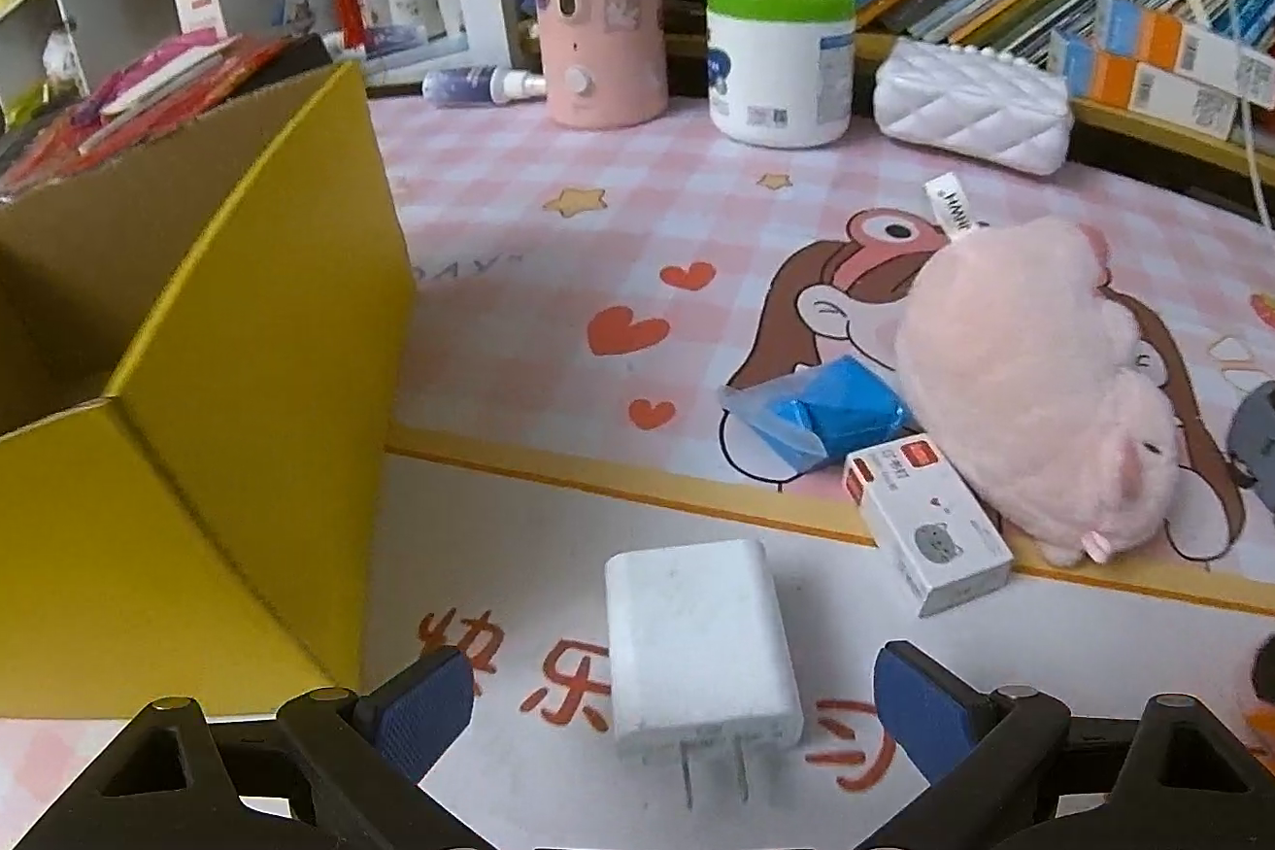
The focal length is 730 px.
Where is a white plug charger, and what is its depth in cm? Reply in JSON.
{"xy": [695, 649], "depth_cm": 16.7}
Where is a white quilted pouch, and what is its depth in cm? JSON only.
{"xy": [970, 106], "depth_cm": 36.4}
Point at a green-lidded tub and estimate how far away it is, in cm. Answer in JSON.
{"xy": [778, 61], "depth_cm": 36.5}
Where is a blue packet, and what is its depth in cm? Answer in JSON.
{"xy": [822, 410], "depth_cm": 22.3}
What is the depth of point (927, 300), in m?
0.208
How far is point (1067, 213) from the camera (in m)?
0.362
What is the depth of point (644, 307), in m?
0.301
